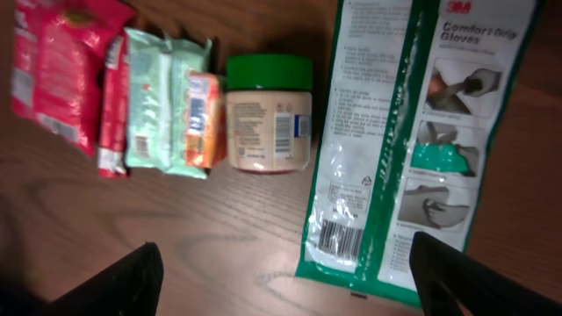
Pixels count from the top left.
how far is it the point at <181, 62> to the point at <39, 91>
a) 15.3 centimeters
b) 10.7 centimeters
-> a)
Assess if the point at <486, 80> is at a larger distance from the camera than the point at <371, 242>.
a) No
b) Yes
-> a)
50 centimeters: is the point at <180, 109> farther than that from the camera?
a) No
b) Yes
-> a)
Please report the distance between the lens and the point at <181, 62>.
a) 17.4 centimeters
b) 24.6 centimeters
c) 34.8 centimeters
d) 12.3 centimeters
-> b)
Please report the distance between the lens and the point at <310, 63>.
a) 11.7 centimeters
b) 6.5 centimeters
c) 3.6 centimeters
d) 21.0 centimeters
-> d)
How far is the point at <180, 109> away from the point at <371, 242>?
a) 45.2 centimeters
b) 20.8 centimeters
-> b)
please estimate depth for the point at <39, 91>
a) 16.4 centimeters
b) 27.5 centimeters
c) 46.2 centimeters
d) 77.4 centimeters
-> b)
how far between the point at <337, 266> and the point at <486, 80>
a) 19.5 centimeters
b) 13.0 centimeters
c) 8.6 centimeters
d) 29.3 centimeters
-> a)
